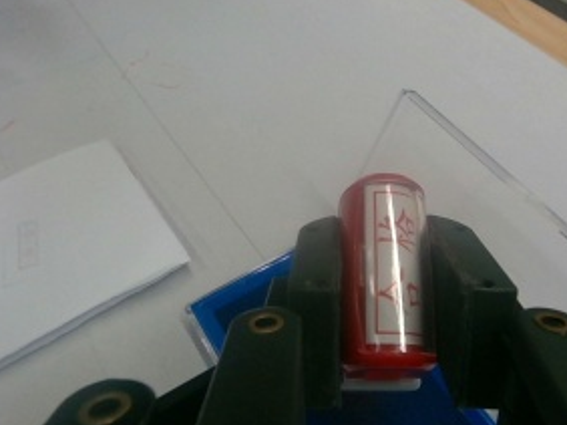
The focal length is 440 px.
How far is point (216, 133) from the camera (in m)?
0.289
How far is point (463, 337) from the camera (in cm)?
7.6
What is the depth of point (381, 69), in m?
0.342
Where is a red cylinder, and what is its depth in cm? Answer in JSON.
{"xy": [387, 353], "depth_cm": 8.6}
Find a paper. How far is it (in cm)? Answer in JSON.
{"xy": [37, 252], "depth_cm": 22.1}
